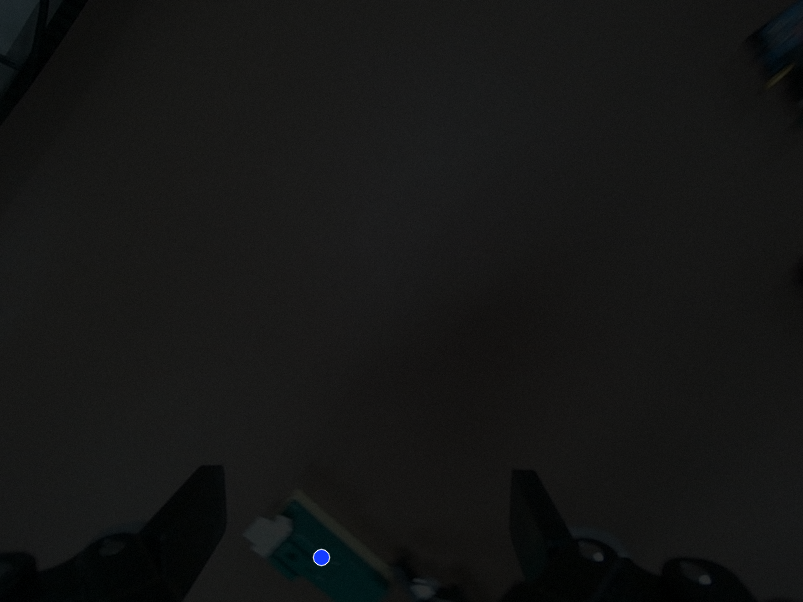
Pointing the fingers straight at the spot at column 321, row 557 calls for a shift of 5.7 cm left and 18.1 cm down.
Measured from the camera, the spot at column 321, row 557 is 40.5 cm away.
